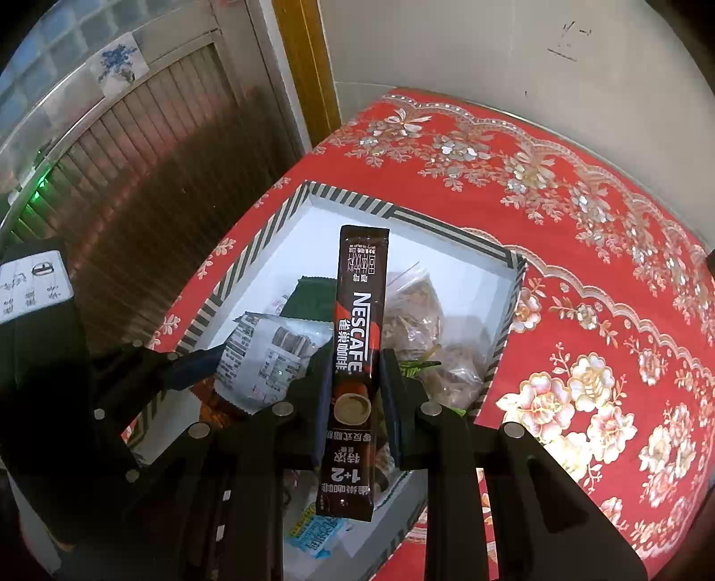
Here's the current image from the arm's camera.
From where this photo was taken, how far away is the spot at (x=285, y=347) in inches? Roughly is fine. 6
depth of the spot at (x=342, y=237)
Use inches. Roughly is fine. 6
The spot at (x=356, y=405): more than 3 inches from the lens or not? Yep.
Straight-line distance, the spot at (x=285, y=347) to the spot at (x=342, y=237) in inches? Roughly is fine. 3
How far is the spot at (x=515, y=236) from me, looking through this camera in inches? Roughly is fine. 10
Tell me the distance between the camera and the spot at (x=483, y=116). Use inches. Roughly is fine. 14
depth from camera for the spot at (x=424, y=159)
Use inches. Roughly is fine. 12
